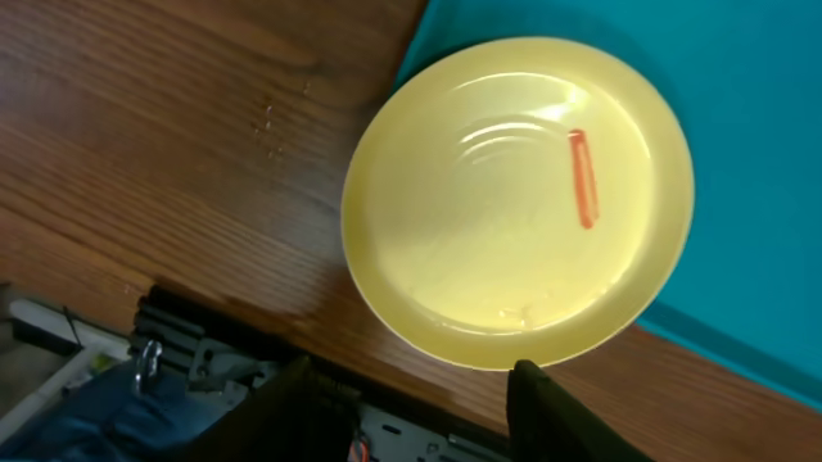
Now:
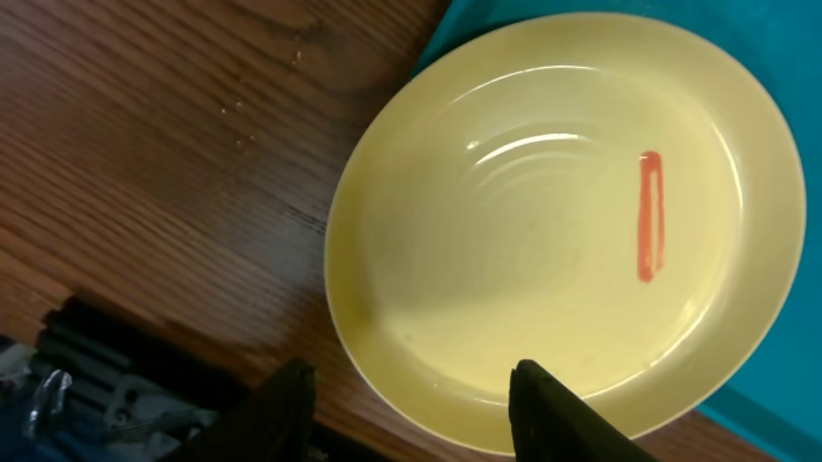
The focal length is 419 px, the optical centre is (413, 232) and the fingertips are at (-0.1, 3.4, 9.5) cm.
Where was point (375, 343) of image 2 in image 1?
[387, 294]
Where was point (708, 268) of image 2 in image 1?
[633, 215]
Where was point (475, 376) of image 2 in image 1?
[465, 312]
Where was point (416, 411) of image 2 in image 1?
[425, 343]
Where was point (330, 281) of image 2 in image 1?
[349, 249]
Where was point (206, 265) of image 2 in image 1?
[253, 250]
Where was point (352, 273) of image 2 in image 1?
[364, 242]
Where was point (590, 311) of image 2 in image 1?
[548, 254]
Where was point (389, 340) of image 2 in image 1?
[397, 291]
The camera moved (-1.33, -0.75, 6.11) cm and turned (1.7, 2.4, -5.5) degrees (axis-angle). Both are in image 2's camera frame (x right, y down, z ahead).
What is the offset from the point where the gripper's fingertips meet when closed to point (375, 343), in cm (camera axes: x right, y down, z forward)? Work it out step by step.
In image 1: (387, 294)
Lens distortion: small
With the camera's turn undone = (387, 294) rotated by (-1.7, -2.4, 5.5) degrees = (363, 303)
Disparity in y = 303 - 343 = -40 px
Pixels from centre = 303 - 232 = 71 px
Depth = (focal length * move down - pixels from centre * move ahead) / disparity = (419 * (-0.75) - 71 * 6.11) / (-40) = (-314.25 - 433.81) / (-40) = -748.06 / (-40) = 18.7 cm
Right of the camera = (x - centre x) * depth / focal length = (375 - 413) * 18.7 / 419 = -1.7 cm
Down from the camera = (y - centre y) * depth / focal length = (343 - 232) * 18.7 / 419 = 5.0 cm
From the fingertips = (right, down, depth) - fingertips = (-1.7, 5.0, 18.7) - (-0.1, 3.4, 9.5) = (-1.6, 1.6, 9.2) cm
Between the fingers? no
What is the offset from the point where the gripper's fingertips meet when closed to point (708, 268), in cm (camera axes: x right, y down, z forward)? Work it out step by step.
In image 1: (633, 215)
Lens distortion: small
With the camera's turn undone = (633, 215) rotated by (-1.7, -2.4, 5.5) degrees = (611, 248)
Disparity in x = 611 - 708 = -97 px
Pixels from centre = 611 - 413 = 198 px
Depth = (focal length * move right - pixels from centre * move ahead) / disparity = (419 * (-1.33) - 198 * 6.11) / (-97) = (-557.27 - 1209.78) / (-97) = -1767.05 / (-97) = 18.2 cm
Right of the camera ≈ 13.0 cm
Down from the camera ≈ 1.6 cm
From the fingertips = (right, down, depth) - fingertips = (13.0, 1.6, 18.2) - (-0.1, 3.4, 9.5) = (13.1, -1.8, 8.7) cm
Between the fingers? no
